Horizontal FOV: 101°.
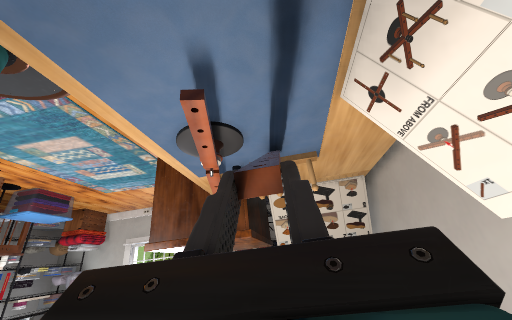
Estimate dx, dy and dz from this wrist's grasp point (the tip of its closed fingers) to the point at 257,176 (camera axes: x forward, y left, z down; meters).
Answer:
(-0.017, 0.002, -0.002)

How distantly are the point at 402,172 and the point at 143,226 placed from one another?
4186 mm

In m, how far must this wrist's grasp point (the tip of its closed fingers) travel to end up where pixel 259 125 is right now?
0.33

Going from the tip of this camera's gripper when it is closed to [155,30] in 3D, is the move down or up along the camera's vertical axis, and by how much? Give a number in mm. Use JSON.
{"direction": "up", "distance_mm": 172}

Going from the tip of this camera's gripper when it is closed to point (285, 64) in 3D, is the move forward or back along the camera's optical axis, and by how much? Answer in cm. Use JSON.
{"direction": "forward", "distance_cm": 17.7}

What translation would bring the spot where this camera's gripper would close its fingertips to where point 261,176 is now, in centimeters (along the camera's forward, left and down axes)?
(-1.8, 0.0, -0.2)

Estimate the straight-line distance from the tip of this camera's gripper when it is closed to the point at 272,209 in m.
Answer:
0.84

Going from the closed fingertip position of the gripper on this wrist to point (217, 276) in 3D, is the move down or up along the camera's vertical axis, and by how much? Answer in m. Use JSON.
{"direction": "down", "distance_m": 0.019}

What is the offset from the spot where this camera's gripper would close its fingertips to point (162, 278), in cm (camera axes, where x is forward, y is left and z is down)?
(-9.1, 3.0, 2.1)

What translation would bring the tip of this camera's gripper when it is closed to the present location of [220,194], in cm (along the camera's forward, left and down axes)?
(-3.1, 2.4, 0.7)

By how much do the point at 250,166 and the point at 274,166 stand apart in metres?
0.03

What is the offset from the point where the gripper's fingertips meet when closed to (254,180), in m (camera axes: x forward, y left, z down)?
(-0.017, 0.004, 0.000)

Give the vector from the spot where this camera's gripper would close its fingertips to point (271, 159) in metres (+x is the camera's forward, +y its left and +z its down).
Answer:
(0.054, -0.012, -0.013)

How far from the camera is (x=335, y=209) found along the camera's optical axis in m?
0.93

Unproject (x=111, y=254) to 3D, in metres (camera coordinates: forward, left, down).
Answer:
(3.719, 2.535, 1.658)

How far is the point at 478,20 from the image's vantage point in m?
0.19

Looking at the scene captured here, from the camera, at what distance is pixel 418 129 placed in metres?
0.32

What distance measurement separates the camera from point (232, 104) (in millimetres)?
399

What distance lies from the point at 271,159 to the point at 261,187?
7.4 centimetres

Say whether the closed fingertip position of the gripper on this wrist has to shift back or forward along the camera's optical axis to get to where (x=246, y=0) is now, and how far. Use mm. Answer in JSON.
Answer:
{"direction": "forward", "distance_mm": 90}
